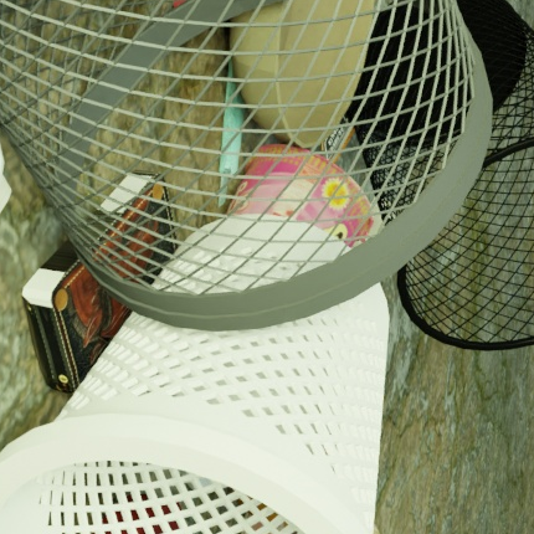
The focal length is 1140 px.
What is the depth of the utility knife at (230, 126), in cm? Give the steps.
Edges: (231, 63), (223, 205)
Real size across the line of sight ~ 9.4 cm
Size in pixels = sqrt((231 - 223)**2 + (205 - 63)**2) = 142 px
Depth = focal length * real size / size in pixels = 1140 * 9.4 / 142 = 75.5 cm
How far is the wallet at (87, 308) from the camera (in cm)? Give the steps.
Edges: (163, 182), (36, 355)
Real size across the line of sight ~ 11.8 cm
Size in pixels = sqrt((163 - 36)**2 + (355 - 182)**2) = 215 px
Depth = focal length * real size / size in pixels = 1140 * 11.8 / 215 = 62.6 cm
